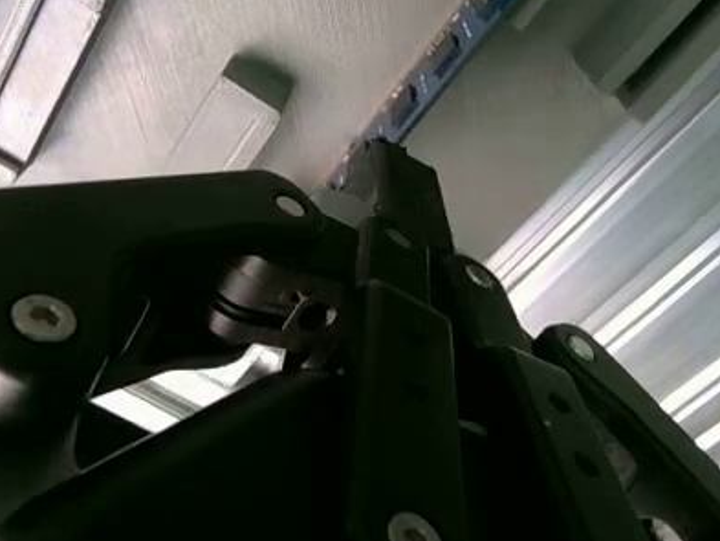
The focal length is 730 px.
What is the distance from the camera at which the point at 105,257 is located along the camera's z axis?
87mm

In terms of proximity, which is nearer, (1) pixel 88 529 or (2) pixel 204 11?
(1) pixel 88 529

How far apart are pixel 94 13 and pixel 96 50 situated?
0.054 ft

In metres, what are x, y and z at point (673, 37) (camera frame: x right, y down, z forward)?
(0.067, -0.050, 0.154)

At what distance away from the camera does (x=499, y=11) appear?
14.6 centimetres

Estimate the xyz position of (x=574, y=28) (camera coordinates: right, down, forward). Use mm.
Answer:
(51, -58, 172)

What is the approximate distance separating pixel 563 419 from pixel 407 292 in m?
0.03

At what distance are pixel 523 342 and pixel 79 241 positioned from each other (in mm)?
71

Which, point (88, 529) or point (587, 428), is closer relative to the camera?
point (88, 529)

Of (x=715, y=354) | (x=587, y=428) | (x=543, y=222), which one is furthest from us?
(x=715, y=354)

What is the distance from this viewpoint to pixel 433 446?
3.18 inches

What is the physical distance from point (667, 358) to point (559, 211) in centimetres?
6.9

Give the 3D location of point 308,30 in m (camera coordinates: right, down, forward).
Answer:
(-0.012, -0.058, 0.173)

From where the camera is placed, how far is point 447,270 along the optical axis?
12.8 cm

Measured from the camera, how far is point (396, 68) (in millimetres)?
178

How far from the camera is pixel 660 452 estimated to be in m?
0.11

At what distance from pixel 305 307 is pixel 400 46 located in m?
0.09

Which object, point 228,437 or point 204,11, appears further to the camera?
point 204,11

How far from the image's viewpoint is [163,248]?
3.77 inches

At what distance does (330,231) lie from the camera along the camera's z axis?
0.13 metres

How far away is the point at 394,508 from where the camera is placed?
0.231 ft

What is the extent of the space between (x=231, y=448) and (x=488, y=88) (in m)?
0.13

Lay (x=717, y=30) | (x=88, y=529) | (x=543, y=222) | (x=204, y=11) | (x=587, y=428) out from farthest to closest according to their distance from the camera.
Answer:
1. (x=543, y=222)
2. (x=204, y=11)
3. (x=717, y=30)
4. (x=587, y=428)
5. (x=88, y=529)
